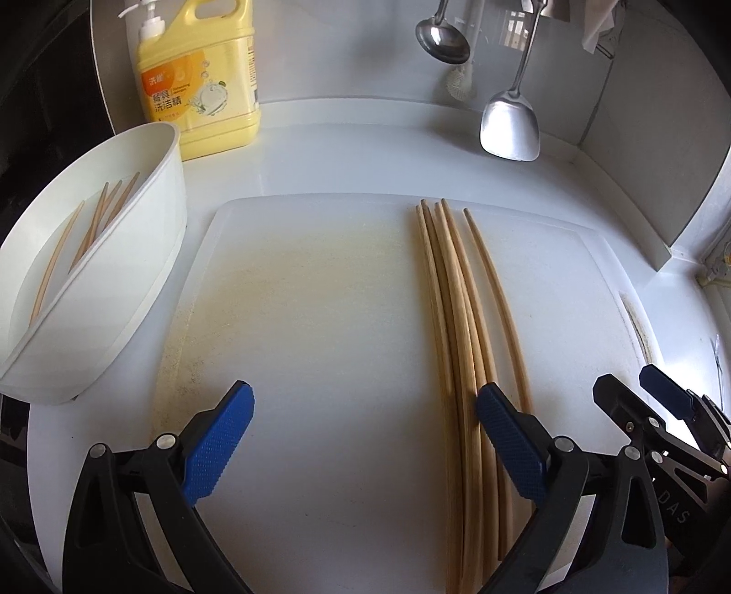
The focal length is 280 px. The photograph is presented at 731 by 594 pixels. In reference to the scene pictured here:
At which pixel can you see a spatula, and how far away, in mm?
[510, 128], 270 mm

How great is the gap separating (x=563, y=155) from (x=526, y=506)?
0.54 meters

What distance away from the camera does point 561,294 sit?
0.563 feet

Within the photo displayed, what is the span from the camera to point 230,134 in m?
0.26

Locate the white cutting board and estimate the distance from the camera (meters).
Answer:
(310,297), 0.155 meters

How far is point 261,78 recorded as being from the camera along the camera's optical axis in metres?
0.26

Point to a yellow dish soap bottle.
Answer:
(200, 77)

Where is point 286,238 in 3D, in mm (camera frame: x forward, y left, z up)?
(179, 53, 45)

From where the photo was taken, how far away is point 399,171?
25.6 centimetres

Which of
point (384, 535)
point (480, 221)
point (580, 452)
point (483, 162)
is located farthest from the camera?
point (483, 162)

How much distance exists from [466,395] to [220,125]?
35.3 centimetres

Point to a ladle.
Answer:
(443, 39)

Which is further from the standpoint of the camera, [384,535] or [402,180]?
[402,180]

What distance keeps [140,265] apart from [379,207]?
170 mm

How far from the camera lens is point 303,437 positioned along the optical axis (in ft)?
0.38

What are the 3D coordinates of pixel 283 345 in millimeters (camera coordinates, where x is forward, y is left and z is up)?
(138, 42, -20)

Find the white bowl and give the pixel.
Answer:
[151,238]

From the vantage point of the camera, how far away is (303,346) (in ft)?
0.45

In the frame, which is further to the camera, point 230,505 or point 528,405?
point 528,405

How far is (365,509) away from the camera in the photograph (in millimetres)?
98

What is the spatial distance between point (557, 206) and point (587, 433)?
26.0cm

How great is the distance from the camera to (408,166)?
0.864 ft
